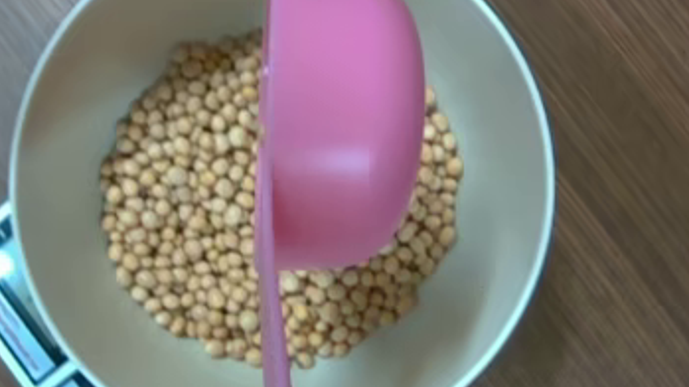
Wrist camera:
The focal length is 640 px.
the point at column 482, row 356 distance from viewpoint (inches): 7.5
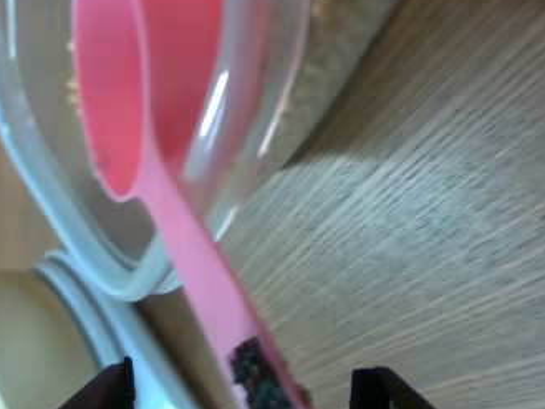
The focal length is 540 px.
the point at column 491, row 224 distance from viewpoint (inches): 5.9
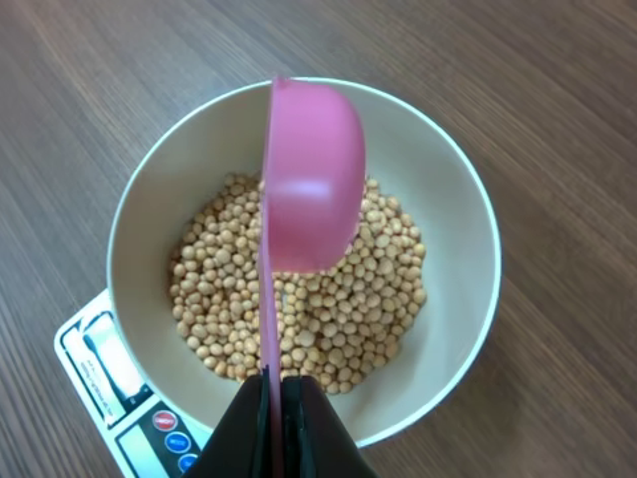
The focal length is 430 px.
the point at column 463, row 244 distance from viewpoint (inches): 8.0
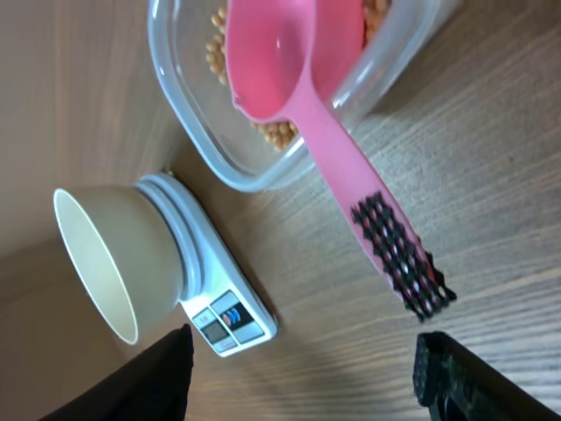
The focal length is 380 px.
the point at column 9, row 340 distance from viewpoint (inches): 38.5
